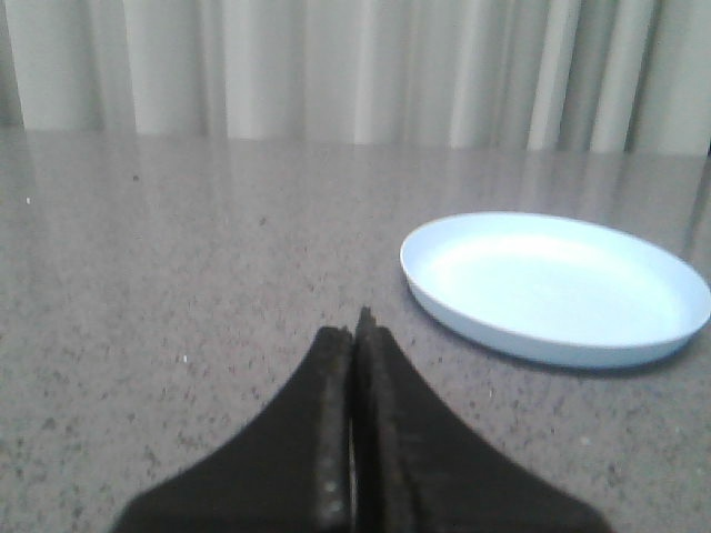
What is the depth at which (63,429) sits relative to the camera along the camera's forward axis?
0.750 feet

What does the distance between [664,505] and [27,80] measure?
2.748 ft

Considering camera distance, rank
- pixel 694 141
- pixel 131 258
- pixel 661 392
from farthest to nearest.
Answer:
pixel 694 141 > pixel 131 258 > pixel 661 392

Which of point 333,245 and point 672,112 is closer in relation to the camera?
point 333,245

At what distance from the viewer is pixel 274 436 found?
0.242 feet

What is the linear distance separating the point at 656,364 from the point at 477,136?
0.52m

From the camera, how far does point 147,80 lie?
0.74 metres

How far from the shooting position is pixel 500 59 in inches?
28.66

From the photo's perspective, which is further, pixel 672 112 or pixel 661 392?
pixel 672 112

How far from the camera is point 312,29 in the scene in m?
0.72

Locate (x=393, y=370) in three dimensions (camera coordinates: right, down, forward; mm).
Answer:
(7, 23, 98)

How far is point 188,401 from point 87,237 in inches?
9.04

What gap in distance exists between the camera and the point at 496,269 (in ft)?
1.27

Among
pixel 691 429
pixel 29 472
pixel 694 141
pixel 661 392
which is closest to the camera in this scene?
pixel 29 472

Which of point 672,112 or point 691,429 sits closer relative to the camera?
point 691,429

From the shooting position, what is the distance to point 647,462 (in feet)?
0.72

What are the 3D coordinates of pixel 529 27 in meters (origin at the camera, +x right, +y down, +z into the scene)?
(0.224, -0.278, 0.710)

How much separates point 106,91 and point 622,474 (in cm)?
77.8

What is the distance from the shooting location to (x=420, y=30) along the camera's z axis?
2.367 ft

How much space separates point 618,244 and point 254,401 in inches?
11.29

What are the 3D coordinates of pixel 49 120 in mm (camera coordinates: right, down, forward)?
(-428, -169, 765)

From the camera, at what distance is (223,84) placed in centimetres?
75.1

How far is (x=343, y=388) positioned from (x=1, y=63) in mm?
864
